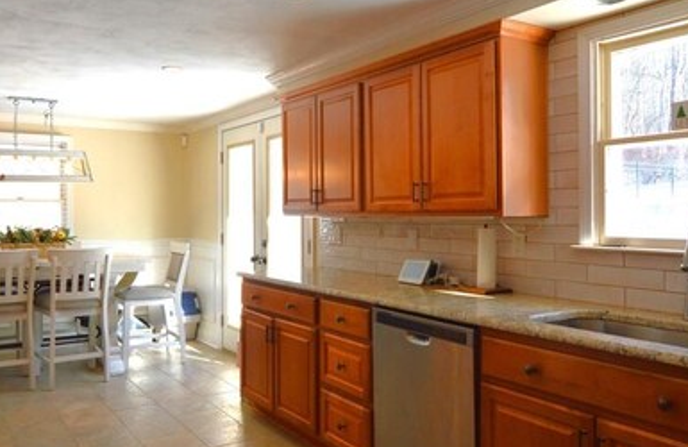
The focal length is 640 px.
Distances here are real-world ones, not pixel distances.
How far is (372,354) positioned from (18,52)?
9.23 ft

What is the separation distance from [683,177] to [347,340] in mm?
1627

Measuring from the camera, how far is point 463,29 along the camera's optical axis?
3018mm

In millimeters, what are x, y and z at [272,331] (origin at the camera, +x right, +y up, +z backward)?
(-432, -648, -3808)

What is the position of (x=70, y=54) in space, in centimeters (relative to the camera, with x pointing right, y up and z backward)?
(-169, 104, -389)

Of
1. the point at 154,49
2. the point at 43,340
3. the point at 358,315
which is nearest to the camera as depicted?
the point at 358,315

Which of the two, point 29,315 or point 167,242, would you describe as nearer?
point 29,315

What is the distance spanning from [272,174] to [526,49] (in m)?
2.72

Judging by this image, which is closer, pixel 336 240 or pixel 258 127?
pixel 336 240

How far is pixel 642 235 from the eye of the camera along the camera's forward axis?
2.72 meters

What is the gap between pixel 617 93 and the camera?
2824 mm

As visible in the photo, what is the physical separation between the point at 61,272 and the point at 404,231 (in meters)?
2.67

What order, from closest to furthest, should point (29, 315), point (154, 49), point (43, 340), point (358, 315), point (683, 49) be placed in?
point (683, 49)
point (358, 315)
point (154, 49)
point (29, 315)
point (43, 340)

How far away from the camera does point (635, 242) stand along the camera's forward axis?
107 inches

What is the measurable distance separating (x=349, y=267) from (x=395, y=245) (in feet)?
1.62

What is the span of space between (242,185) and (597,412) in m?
4.19

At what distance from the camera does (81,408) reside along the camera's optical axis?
420 cm

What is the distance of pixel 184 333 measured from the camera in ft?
19.9

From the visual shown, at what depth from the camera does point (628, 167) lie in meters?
2.78

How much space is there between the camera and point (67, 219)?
626 centimetres

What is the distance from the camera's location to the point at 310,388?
11.3 ft

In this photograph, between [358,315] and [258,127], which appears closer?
[358,315]

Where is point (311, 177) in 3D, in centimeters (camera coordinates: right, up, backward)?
(-21, 29, -406)
